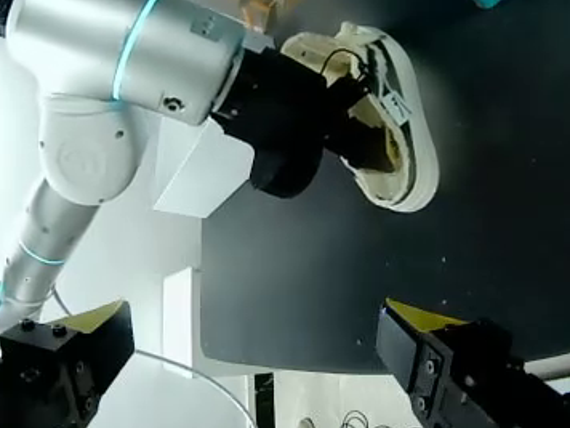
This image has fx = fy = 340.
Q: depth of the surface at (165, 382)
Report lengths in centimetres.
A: 146.0 centimetres
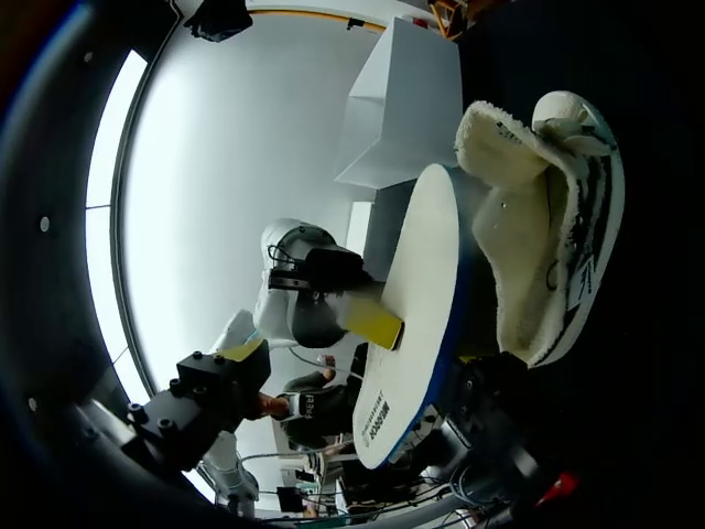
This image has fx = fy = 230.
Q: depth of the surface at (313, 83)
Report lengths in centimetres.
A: 124.6 centimetres
